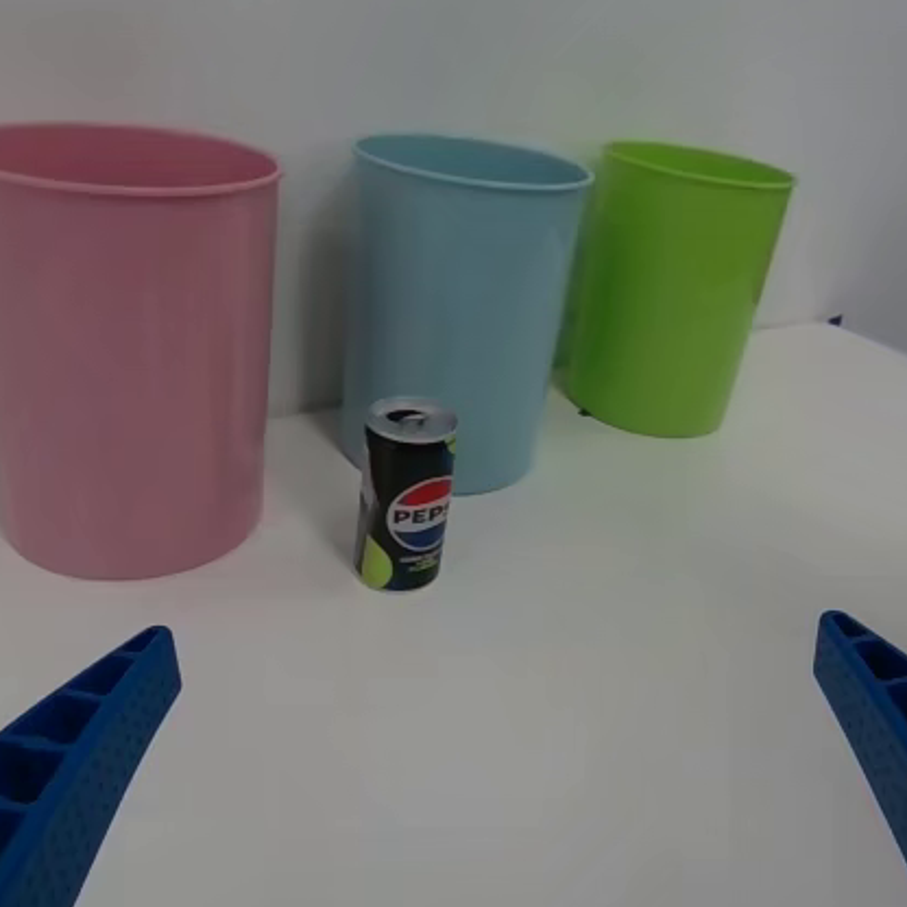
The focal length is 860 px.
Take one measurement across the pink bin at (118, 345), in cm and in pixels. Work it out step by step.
Real span ≈ 26.5 cm
Opposite edges: (131, 127), (131, 578)
Apparent span = 578 − 127 = 451 px
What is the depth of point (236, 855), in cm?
33.1
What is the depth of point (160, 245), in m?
0.401
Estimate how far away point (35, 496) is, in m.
0.456
